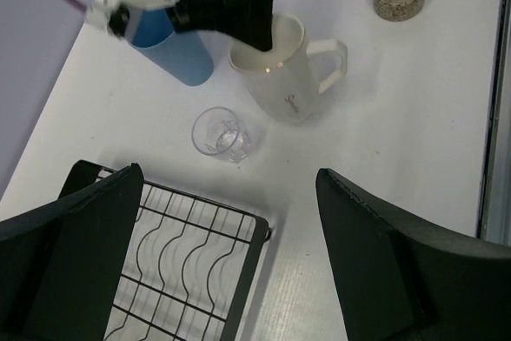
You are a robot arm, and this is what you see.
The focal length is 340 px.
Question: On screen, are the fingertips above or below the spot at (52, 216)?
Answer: above

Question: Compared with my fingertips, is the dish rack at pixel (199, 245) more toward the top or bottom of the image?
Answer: bottom

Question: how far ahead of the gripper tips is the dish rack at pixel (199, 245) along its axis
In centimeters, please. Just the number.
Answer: 8.7

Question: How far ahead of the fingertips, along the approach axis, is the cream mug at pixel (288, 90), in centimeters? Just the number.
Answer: 18.0

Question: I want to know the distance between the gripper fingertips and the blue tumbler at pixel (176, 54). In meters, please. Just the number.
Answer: 0.331

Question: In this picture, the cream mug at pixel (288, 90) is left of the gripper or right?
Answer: right

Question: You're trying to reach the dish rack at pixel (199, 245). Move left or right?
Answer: left

